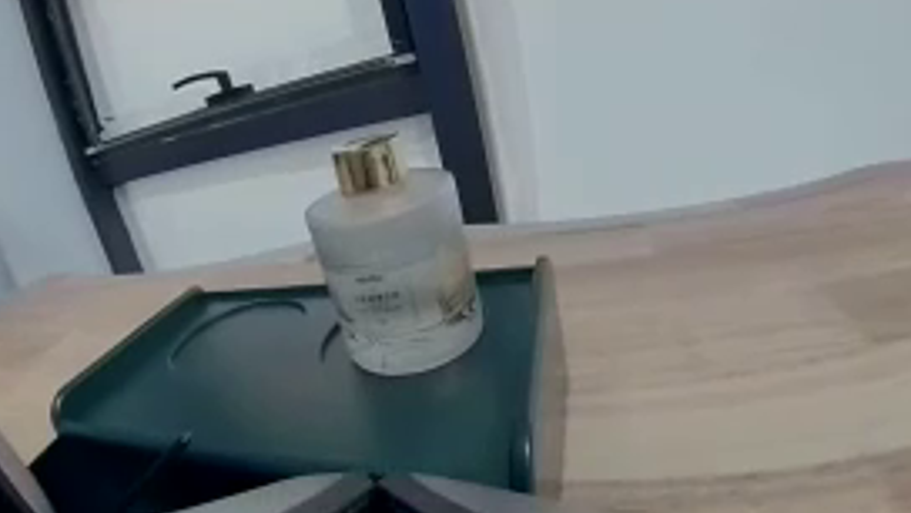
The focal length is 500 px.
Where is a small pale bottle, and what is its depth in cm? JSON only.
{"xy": [390, 243], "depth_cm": 19.2}
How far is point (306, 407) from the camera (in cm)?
20.7
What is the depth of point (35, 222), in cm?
96.2
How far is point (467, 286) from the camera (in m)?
0.212
